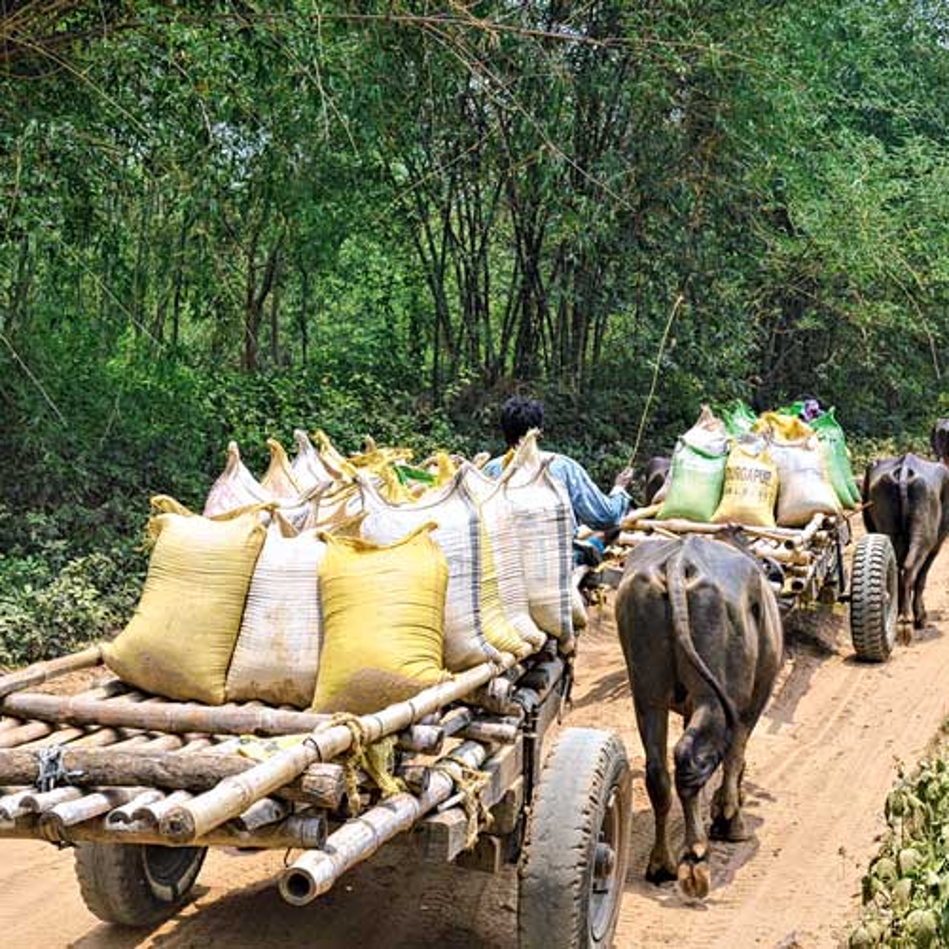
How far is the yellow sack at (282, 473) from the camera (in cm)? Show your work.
Opposite edges: (267, 439), (289, 499)
Real size ≈ 26.6 cm
Size in the image = √((289 − 267)² + (499 − 439)²) = 64 px
Focal length ≈ 1350 px
Distance from the camera = focal length × real size / size in the image = 1350 × 26.6 / 64 = 561.1 cm
